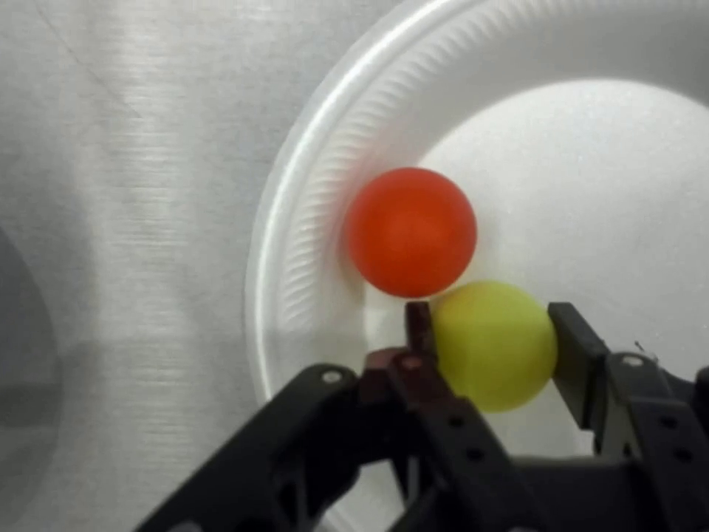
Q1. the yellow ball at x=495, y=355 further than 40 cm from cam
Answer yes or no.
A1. No.

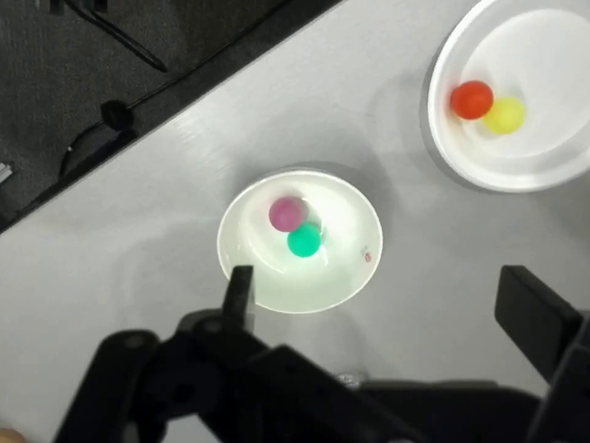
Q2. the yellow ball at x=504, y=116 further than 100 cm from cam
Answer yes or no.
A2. No.

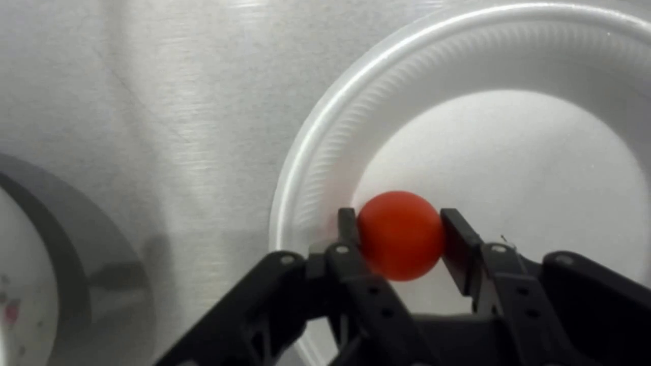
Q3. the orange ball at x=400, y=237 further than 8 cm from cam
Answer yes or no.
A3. Yes.

